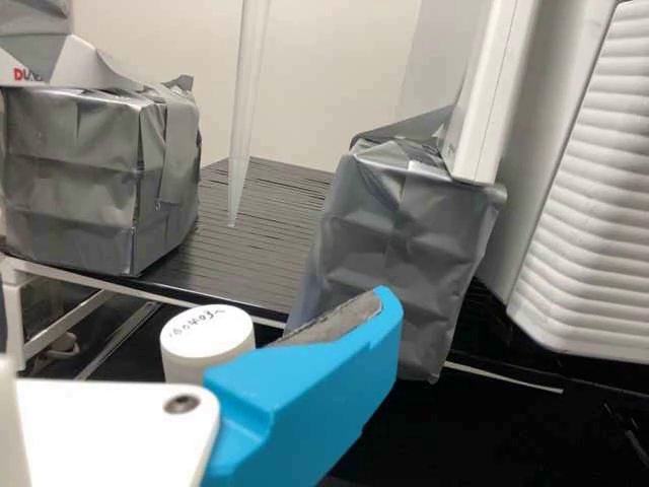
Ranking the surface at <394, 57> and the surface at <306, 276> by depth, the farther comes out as the surface at <394, 57>.
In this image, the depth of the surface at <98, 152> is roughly 26.9 cm.
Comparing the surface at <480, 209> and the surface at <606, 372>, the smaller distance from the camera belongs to the surface at <480, 209>.
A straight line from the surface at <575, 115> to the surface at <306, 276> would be 16.0 cm long.
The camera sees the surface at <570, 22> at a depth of 22.8 cm.
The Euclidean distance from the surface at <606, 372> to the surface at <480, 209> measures 16.0 cm.
